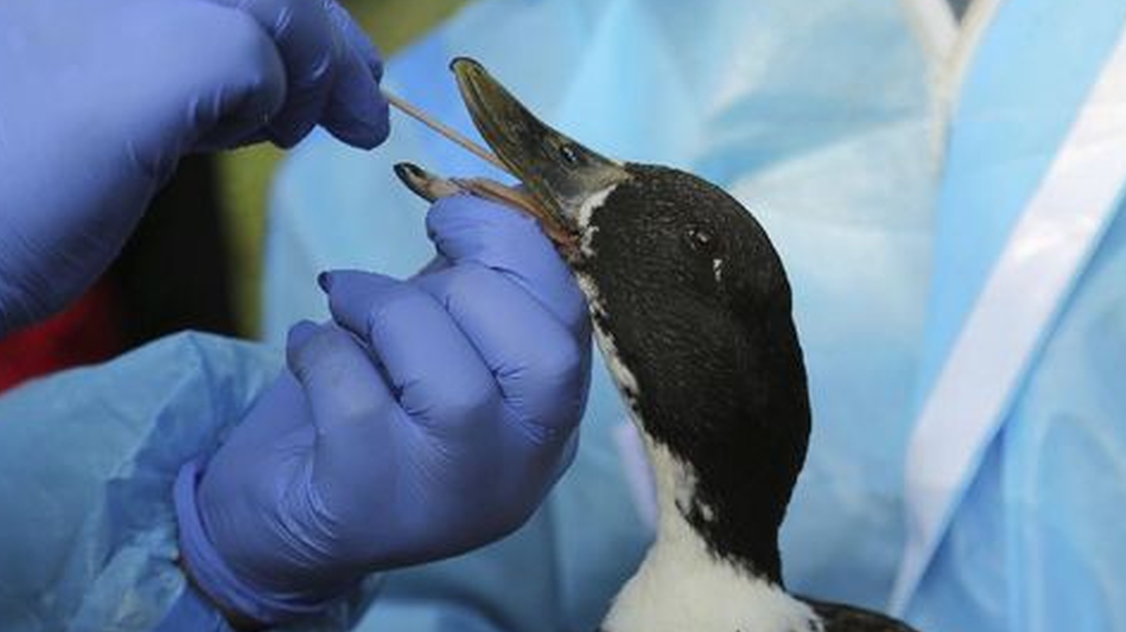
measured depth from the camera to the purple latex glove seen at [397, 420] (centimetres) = 81
